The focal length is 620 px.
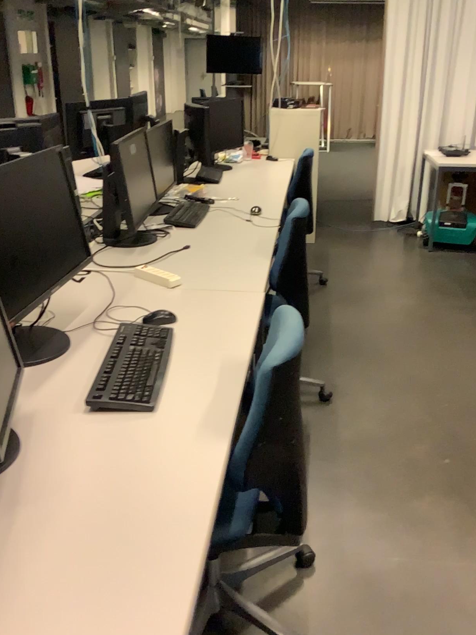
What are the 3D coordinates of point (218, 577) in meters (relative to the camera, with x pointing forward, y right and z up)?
(1.79, -0.06, -0.74)

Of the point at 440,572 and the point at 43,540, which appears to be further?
the point at 440,572

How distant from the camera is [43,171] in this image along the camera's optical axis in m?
1.70

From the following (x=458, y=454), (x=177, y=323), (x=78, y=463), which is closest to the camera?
(x=78, y=463)

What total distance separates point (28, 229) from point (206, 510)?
886 millimetres

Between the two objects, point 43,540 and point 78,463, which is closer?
point 43,540

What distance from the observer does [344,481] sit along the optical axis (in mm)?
2375

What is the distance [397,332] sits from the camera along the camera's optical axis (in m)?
3.63

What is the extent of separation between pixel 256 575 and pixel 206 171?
107 inches

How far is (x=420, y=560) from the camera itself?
2.00 meters

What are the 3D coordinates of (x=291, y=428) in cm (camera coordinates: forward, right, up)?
(146, 13, -26)

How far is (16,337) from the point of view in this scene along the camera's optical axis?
176 cm

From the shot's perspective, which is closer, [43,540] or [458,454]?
[43,540]

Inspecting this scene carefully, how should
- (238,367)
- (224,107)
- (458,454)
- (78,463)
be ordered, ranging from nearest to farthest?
(78,463)
(238,367)
(458,454)
(224,107)

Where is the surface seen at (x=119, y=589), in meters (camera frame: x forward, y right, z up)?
(0.98, -0.18, -0.42)

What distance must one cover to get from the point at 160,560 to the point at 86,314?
110 centimetres

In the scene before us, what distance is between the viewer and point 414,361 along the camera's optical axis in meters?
3.29

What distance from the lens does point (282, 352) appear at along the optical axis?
1467 mm

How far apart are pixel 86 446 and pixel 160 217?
190 cm

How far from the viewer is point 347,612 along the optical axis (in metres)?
1.82

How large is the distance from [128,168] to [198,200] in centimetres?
94

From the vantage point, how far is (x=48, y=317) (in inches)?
77.6

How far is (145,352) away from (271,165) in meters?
3.22
